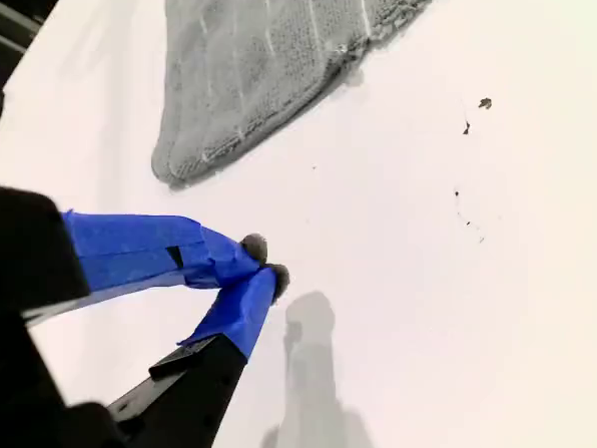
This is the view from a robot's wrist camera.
Is the towel seen at (254, 57) more in the foreground than pixel (327, 96)? Return a boolean. Answer: False
What depth does the camera see pixel (414, 299) at? (in m) Number only. Answer: 0.132
What's the length of the vector from pixel (136, 200) to the towel seen at (254, 57)? (in m) Number only. Answer: 0.119
pixel (370, 208) vs pixel (566, 81), which is further away Answer: pixel (370, 208)
